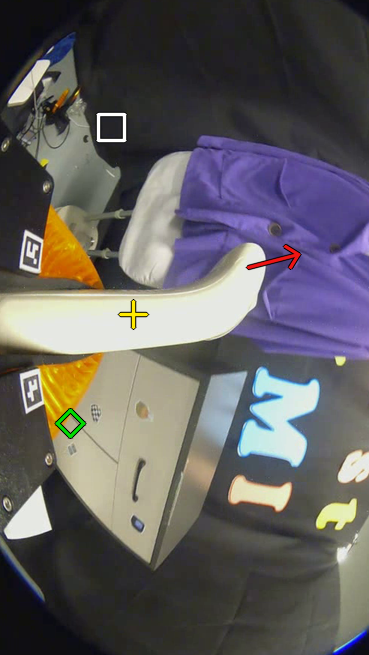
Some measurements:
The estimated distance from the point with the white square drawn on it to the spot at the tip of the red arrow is 122.9 centimeters.
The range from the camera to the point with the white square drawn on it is 88.0 centimeters.
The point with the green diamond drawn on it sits 58.9 centimeters from the camera.
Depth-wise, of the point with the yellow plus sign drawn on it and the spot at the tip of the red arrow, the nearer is the point with the yellow plus sign drawn on it.
